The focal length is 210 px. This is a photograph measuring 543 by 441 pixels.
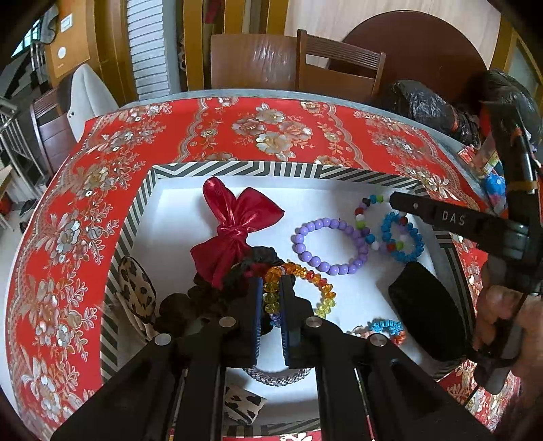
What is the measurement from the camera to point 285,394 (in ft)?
0.395

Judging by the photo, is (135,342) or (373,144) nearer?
(135,342)

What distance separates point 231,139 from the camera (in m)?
0.287

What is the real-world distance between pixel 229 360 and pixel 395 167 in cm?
35.5

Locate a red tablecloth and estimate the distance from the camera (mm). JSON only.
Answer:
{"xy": [278, 132], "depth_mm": 308}

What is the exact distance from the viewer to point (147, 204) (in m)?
0.183

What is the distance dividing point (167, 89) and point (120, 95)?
0.253 meters

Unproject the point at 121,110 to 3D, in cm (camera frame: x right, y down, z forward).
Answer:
(-33.9, -26.5, 32.1)

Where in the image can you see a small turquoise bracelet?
(387, 327)

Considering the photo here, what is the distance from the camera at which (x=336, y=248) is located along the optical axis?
19.6cm

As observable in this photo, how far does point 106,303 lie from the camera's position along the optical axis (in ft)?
0.360

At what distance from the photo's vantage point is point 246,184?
0.221m

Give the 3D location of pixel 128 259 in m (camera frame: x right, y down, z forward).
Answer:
(-0.094, 0.020, 0.112)

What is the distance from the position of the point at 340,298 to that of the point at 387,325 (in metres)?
0.051

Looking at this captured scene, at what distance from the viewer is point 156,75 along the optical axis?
2.209 feet

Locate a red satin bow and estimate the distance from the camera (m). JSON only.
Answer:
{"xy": [234, 227], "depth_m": 0.166}

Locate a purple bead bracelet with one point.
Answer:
(329, 246)

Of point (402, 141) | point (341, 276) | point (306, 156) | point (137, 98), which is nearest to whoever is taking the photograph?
point (341, 276)

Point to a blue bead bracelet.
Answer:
(404, 237)

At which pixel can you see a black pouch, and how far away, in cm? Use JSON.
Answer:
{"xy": [421, 312], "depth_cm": 14.0}

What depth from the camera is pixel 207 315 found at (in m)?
0.129

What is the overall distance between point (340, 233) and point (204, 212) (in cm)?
14.0

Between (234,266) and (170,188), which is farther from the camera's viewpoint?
(170,188)
